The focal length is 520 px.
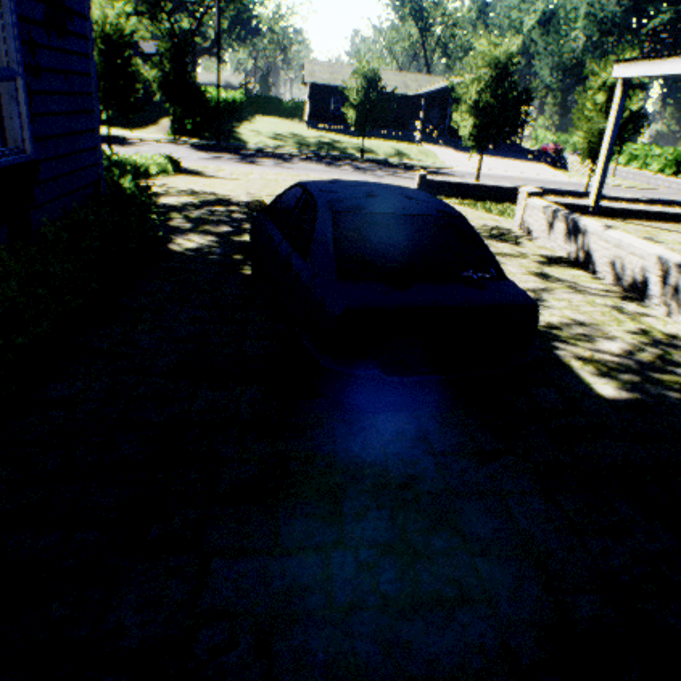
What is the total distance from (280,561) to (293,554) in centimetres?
8

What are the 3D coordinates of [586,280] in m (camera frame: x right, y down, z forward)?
(4.29, -1.04, 8.56)

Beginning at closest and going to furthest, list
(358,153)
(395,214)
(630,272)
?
(395,214) → (630,272) → (358,153)

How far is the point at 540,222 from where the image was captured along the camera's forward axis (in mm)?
11075

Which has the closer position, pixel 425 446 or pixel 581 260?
pixel 425 446

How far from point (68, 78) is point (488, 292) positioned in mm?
5814

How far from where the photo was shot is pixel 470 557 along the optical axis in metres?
3.05

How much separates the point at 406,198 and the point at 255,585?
3.37m

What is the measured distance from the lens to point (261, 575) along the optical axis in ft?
9.44

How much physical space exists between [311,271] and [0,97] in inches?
265

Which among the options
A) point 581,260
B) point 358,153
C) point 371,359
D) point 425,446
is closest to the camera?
point 371,359

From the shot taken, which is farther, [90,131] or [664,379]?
[90,131]

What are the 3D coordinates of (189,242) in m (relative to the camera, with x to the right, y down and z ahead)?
(-2.45, -1.64, 8.63)

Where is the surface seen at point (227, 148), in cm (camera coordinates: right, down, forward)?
(-701, -1218, 3252)

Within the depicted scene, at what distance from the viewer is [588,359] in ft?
18.5

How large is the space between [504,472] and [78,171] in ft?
20.9

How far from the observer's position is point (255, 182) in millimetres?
19413

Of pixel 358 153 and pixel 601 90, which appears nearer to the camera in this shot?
pixel 601 90

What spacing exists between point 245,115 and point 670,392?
67.6 metres

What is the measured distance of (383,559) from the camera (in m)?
3.01

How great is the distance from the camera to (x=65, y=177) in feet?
21.2

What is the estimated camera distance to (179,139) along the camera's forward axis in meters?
34.3

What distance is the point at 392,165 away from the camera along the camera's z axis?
33.6m
